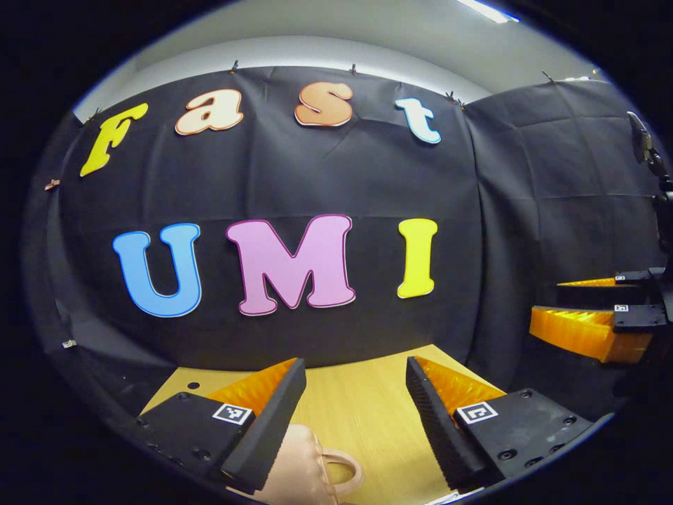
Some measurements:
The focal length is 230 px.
nearer the camera? the point at 432,315 or the point at 339,108
point at 339,108

nearer the camera? the point at 411,131 or the point at 209,273
point at 209,273

Quick one: depth of the point at 310,142 (centimetres)?
60.4

I want to know how far the point at 524,199 is from the camera. Measure in centimetres.
60.2

Depth estimate for the point at 265,154, please. Measure in centimetres.
57.4

